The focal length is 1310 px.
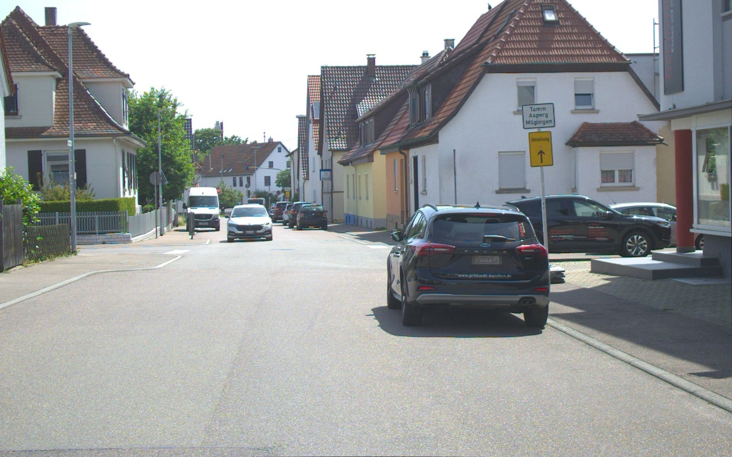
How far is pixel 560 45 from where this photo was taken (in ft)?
154

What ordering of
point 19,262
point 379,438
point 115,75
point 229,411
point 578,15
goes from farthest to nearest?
point 115,75, point 578,15, point 19,262, point 229,411, point 379,438

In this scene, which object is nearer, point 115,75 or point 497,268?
point 497,268

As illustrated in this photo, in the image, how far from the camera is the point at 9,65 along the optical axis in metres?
35.0

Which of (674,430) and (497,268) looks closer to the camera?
(674,430)

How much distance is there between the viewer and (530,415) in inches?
374

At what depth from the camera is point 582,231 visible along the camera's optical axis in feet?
107

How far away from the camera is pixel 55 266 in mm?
29023

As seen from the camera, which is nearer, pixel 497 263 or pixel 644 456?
pixel 644 456

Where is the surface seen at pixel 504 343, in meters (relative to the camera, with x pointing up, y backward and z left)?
(-1.32, -14.51, -1.57)

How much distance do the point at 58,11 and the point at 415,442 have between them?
55762mm

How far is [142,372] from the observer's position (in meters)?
12.0

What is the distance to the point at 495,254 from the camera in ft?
50.1

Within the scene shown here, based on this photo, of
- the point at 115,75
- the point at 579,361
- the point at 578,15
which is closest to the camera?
the point at 579,361

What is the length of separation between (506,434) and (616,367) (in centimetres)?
390

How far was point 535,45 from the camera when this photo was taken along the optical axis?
4701 cm

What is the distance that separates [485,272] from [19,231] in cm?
1474

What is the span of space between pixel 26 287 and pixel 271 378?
12747 millimetres

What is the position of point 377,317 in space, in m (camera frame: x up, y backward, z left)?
(-1.25, -17.60, -0.19)

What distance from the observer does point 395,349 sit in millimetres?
13733

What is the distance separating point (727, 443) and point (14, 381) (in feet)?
20.4

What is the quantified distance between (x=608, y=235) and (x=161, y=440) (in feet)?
83.4

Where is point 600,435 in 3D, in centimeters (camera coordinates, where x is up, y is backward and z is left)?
(-141, -874, -158)
